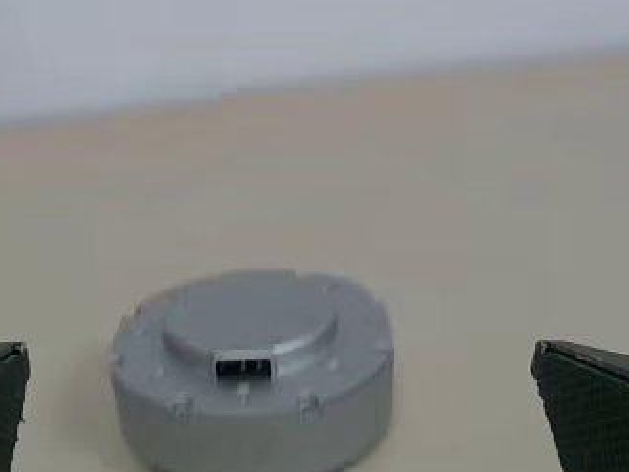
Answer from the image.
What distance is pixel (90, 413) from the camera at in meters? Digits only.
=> 0.234
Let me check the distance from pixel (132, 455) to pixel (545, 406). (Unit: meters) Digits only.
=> 0.145
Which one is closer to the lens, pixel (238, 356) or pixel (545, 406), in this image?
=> pixel (545, 406)
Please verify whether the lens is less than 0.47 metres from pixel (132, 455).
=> yes
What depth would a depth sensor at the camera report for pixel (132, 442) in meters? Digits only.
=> 0.208
